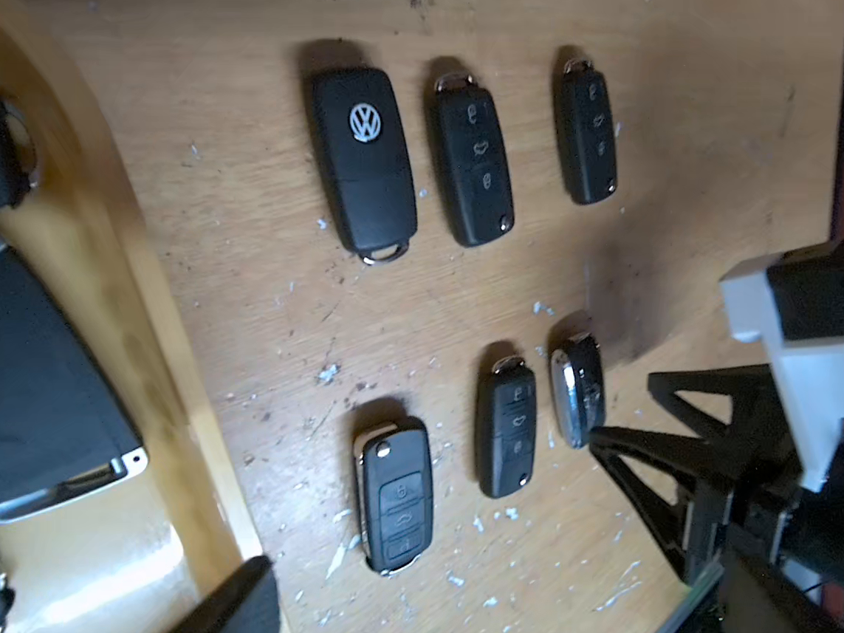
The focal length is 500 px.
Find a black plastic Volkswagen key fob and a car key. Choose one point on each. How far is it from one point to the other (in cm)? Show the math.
Black plastic Volkswagen key fob: pixel (464, 110), depth ≈ 21.4 cm
Car key: pixel (366, 168), depth ≈ 19.0 cm
Gap across the image ≈ 4.7 cm
Depth gap = 21.4 − 19.0 = 2.4 cm
Distance = √(gap across the image² + depth gap²) = √(4.7² + 2.4²) = 5.3 cm
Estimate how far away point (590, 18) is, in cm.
27.5
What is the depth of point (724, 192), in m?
0.398
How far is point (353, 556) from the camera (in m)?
0.232
